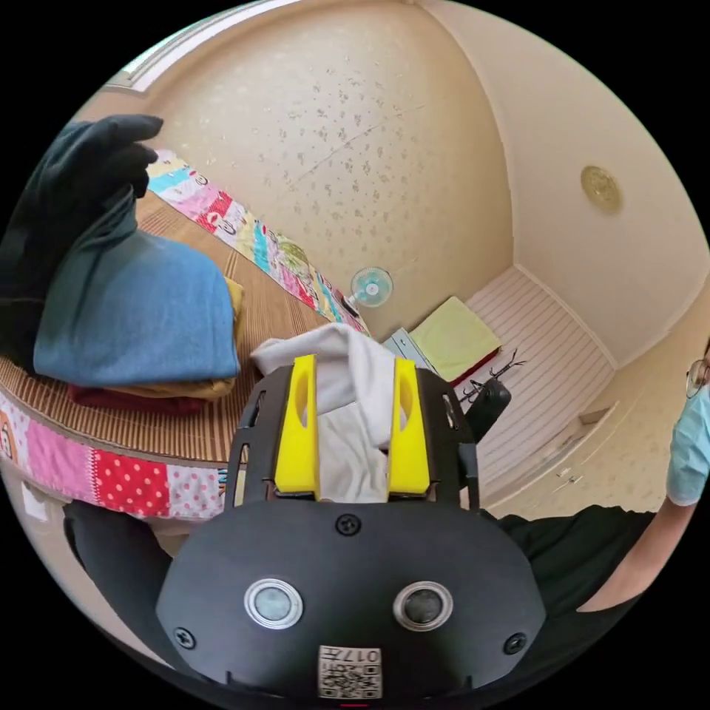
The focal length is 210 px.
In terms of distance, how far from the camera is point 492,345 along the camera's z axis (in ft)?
7.014

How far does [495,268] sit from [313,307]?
8.830 feet

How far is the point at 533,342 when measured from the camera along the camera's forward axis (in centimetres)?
207.0

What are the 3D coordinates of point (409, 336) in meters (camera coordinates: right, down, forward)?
(0.673, -0.309, 2.585)

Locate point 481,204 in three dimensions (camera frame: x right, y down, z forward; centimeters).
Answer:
(127.6, -158.9, 153.2)

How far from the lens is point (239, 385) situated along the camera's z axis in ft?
1.336

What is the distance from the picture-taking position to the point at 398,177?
1.213 metres

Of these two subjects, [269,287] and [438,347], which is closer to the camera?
[269,287]

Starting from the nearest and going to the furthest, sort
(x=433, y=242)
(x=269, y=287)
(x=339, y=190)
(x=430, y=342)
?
1. (x=269, y=287)
2. (x=339, y=190)
3. (x=433, y=242)
4. (x=430, y=342)

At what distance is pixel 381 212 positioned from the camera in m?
1.429

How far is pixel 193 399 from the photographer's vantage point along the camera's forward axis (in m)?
0.260

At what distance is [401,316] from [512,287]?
1714mm

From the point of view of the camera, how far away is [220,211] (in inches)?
30.58

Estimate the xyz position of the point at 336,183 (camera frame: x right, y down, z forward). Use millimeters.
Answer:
(-136, -1247, 1155)

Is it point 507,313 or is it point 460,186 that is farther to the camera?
point 507,313

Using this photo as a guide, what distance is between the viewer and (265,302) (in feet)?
2.338

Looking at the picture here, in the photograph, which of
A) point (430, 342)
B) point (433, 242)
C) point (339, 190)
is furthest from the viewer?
point (430, 342)

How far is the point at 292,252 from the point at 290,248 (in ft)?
0.108

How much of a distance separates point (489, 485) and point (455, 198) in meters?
3.118

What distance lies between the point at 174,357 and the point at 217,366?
60 millimetres

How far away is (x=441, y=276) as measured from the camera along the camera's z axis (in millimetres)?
2214

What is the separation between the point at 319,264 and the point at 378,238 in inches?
21.75

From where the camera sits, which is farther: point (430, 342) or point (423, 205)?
point (430, 342)
